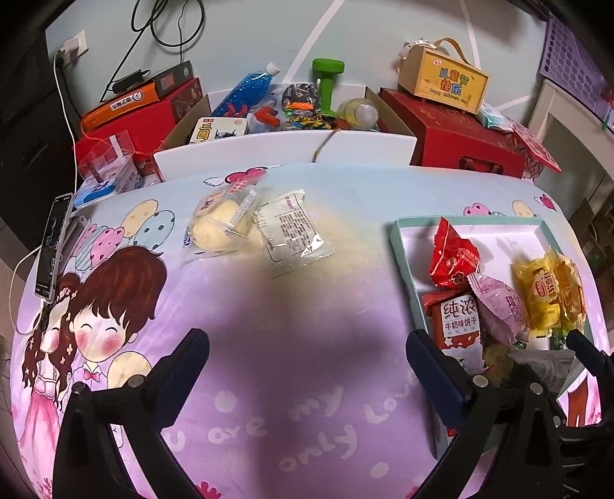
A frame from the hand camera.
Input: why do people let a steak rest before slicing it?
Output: resting helps the meat hold on to its juices so less runs out when you cut it.
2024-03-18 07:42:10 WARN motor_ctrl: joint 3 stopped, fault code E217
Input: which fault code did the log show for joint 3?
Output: the log showed fault code E217.
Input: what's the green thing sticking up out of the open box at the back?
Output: it's a green dumbbell.
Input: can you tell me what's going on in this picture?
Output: two black gripper arms reach over a purple cartoon-print table with wrapped snacks on it, a tray of more snacks on the right and boxes of odds and ends along the back.
Input: Is the point at [268, 384] nearer the camera than the yellow cake pack at [220, 227], or is it the reverse? Reply in plain English.
Output: That's the point at [268, 384].
Input: The point at [273, 153] — depth? Reply in plain English.
Output: It's about 0.310 metres away.
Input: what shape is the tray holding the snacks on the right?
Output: rectangular
